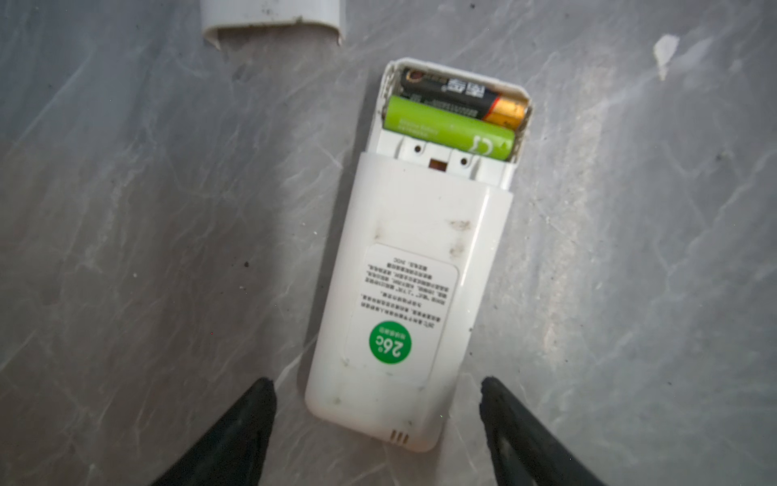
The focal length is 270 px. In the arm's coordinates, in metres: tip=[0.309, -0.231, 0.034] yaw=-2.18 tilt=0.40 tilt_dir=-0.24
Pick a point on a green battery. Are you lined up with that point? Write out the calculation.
Green battery: pixel (417, 120)
Going straight down, the gripper lands at: (378, 386)
Error right in the picture ≈ 0.013 m
Error up in the picture ≈ 0.087 m
Picture right, in the arm's axes = (cos(yaw), sin(yaw)) = (cos(-2.18), sin(-2.18)) = (-0.572, -0.820)
Picture up, in the arm's axes = (-sin(yaw), cos(yaw)) = (0.820, -0.572)
Move = error right × picture right + error up × picture up = 0.013 × (-0.572, -0.820) + 0.087 × (0.820, -0.572) = (0.064, -0.060) m
Target = tip + move = (0.309, -0.231) + (0.064, -0.060) = (0.373, -0.291) m
Distance to move = √(0.064² + (-0.060)²) = 0.088 m
Lined up (within 0.02 m)? 0.088 ≥ 0.02, so no
